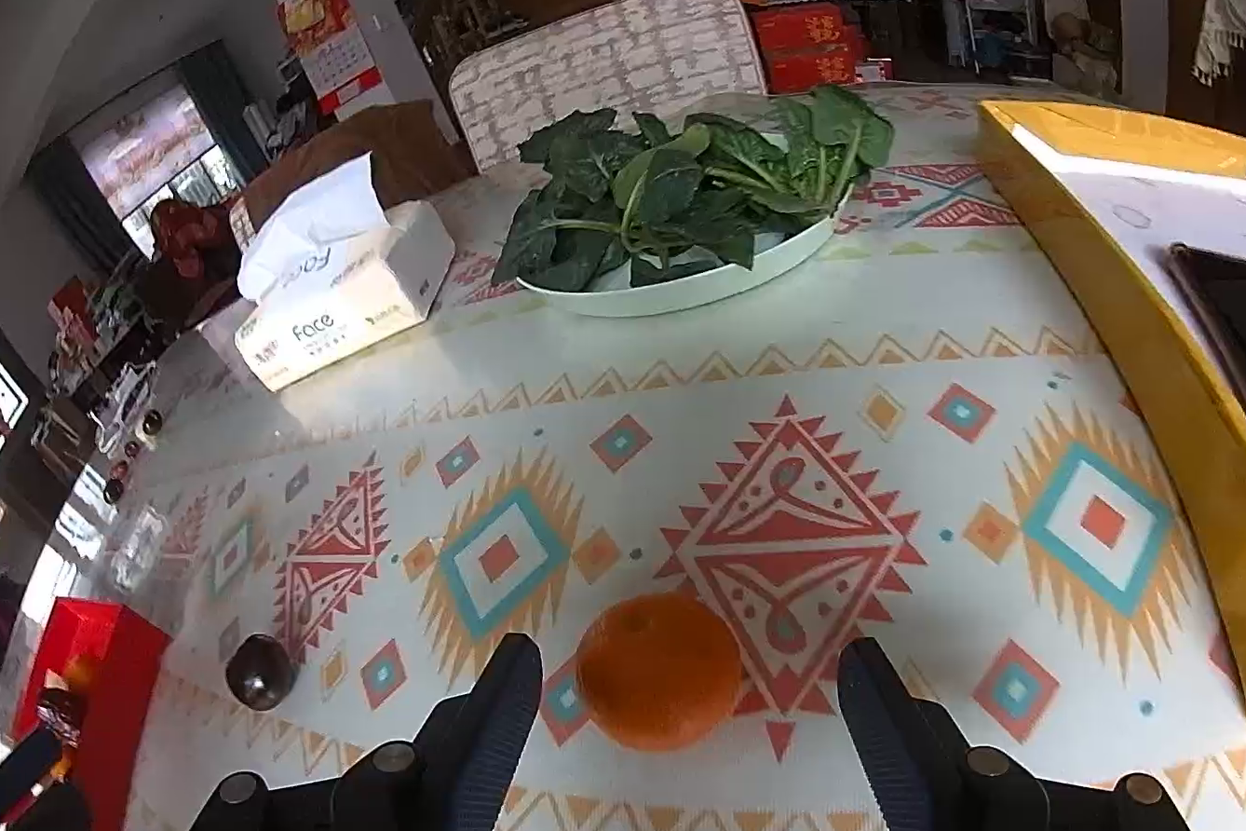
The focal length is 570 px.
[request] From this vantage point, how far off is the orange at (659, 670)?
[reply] Approximately 110 millimeters
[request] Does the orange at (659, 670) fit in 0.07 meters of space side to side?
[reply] Yes
